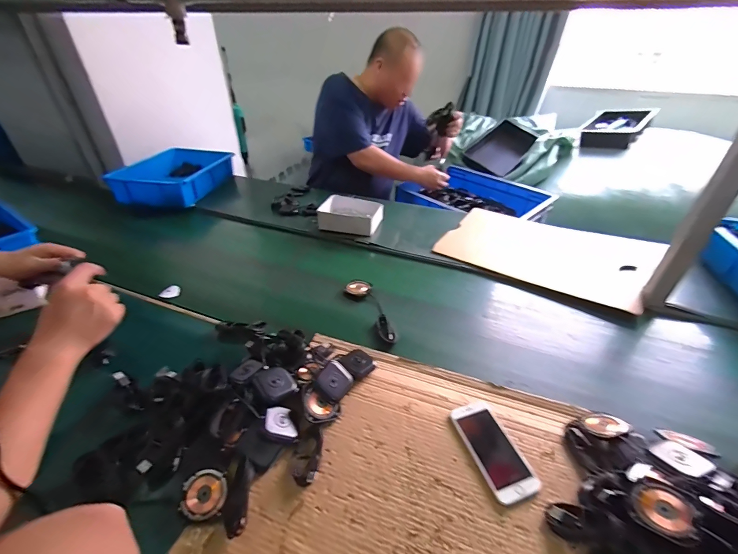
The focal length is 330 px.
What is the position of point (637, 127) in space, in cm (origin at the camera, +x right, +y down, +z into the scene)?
(145.8, -81.4, 180.0)

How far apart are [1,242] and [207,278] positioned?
468 mm

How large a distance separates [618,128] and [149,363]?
2480mm

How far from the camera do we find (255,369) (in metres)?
0.54

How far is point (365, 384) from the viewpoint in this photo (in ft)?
1.84

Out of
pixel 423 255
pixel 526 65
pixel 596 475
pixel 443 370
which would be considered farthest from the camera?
pixel 526 65

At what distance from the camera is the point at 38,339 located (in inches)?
18.82

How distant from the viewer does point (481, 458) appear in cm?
46.8

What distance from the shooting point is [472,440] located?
0.49m

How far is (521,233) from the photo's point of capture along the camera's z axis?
103.5 cm

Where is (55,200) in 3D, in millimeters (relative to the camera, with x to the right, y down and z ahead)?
(-1198, -292, 1264)

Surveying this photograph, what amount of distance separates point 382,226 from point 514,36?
1.90 m

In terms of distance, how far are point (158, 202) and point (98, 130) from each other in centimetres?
39.6

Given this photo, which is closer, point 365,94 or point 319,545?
point 319,545

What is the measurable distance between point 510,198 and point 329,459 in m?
1.34

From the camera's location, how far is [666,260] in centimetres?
70.3

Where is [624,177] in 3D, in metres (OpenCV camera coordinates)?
(1.334, -0.518, 1.726)

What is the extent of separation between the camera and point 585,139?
1.87m

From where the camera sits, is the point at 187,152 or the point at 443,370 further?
the point at 187,152

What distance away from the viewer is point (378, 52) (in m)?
1.22

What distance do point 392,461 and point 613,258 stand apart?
0.84 m

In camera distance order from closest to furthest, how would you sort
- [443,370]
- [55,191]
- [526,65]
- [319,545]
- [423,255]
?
[319,545], [443,370], [423,255], [55,191], [526,65]

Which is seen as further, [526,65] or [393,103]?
[526,65]
